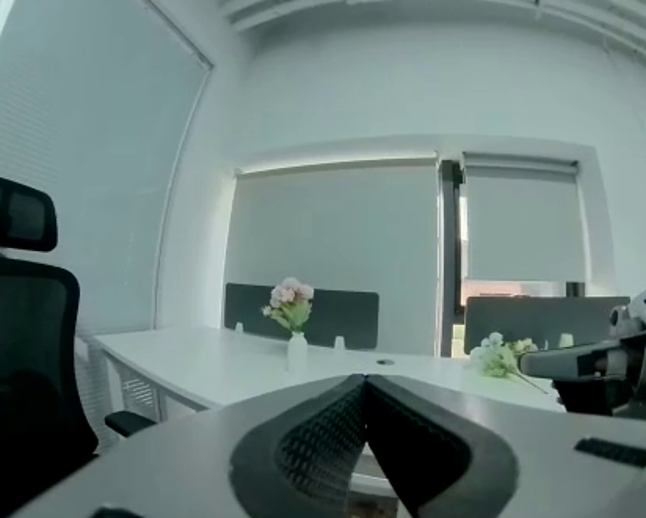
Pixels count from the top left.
Tell me the distance between the camera and the surface at 257,207. In m, please.
Answer: Approximately 1.417 m
checking depth order, the surface at 193,366 or the surface at 192,181 nearer the camera?
Answer: The surface at 193,366
Which is farther from the spot the photo was taken from, the surface at 334,43 or the surface at 408,99?
Answer: The surface at 334,43
I'd like the distance from the camera to the surface at 176,349. In m, please.
Answer: Approximately 0.808 m
Give the depth of the surface at 168,198 relative to the camera. In m, please.
Answer: Approximately 1.167 m
